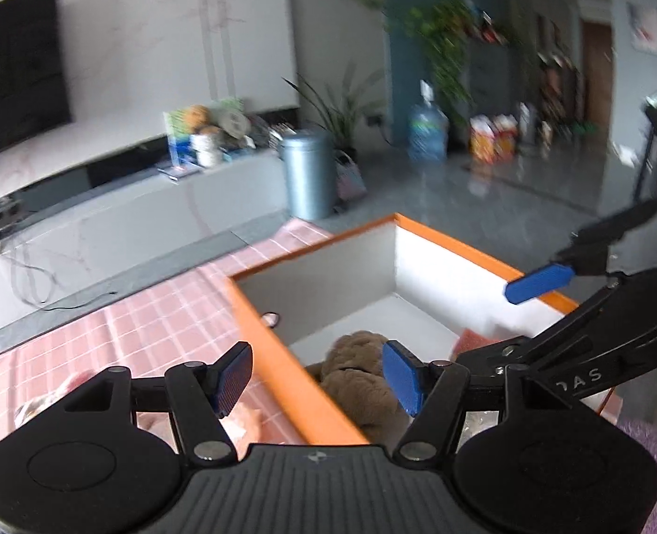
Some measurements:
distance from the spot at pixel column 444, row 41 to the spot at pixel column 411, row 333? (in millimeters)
I get 2529 mm.
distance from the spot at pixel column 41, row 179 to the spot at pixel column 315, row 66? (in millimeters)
I get 1583 mm.
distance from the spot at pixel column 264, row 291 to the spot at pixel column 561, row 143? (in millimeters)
I get 4134 mm.
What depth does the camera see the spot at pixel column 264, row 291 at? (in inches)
Looks like 13.2 in.
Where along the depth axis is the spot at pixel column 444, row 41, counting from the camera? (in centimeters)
It's roughly 207.7 cm from the lens.
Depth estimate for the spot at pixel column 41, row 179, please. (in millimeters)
Depth: 1157 mm.
